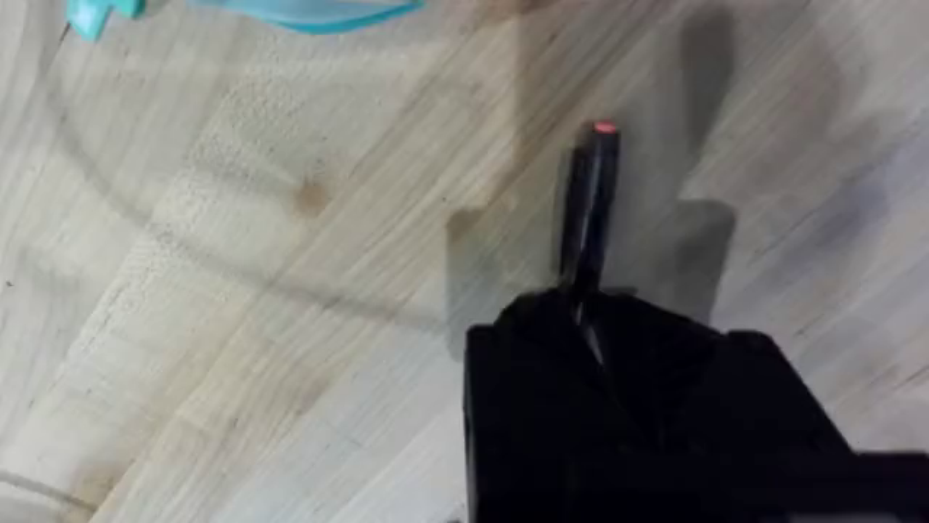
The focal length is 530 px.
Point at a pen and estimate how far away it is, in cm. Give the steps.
Location: (587, 196)
Edges: (572, 303), (601, 121)
Size in the image = √((601 − 572)² + (303 − 121)²) = 184 px
Real size ≈ 6.4 cm
Distance from the camera = focal length × real size / size in the image = 530 × 6.4 / 184 = 18.4 cm
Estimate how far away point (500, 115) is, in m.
0.17
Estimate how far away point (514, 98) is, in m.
0.17
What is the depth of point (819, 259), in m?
0.20
